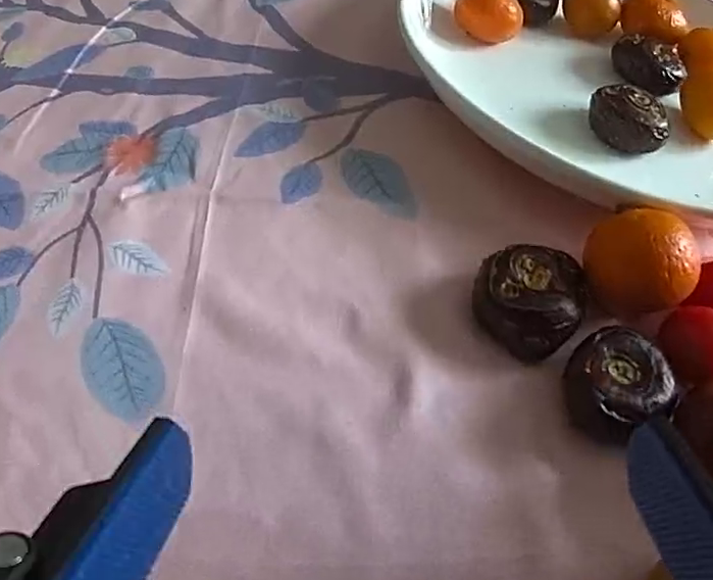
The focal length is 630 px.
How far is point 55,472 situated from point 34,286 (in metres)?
0.08

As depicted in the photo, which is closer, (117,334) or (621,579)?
(621,579)

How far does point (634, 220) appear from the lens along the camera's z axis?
20.4 centimetres

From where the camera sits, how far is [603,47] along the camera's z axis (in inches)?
12.99

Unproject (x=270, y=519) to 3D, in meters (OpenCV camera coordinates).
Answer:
(-0.026, 0.067, 0.173)

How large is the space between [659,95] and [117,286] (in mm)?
286

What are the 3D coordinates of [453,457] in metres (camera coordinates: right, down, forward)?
(0.029, 0.052, 0.189)

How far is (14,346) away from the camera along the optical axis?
0.655 ft

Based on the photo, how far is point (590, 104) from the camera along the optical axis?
29.5cm

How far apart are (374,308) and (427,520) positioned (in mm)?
77

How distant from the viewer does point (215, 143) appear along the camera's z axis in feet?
0.88

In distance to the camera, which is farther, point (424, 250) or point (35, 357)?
point (424, 250)

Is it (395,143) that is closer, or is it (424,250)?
(424,250)

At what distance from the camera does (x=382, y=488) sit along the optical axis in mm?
182

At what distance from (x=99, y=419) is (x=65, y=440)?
0.01 meters

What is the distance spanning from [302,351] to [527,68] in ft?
0.66

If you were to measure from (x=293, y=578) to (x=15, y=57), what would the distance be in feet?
1.05

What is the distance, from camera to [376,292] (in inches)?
8.88

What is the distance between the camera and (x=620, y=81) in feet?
1.02

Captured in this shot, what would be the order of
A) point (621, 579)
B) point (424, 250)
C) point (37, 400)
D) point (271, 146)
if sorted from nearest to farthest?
1. point (621, 579)
2. point (37, 400)
3. point (424, 250)
4. point (271, 146)

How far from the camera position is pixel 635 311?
0.21m

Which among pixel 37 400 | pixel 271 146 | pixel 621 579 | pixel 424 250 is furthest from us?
pixel 271 146

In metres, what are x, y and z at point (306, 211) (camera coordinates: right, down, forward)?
(-0.020, -0.031, 0.247)
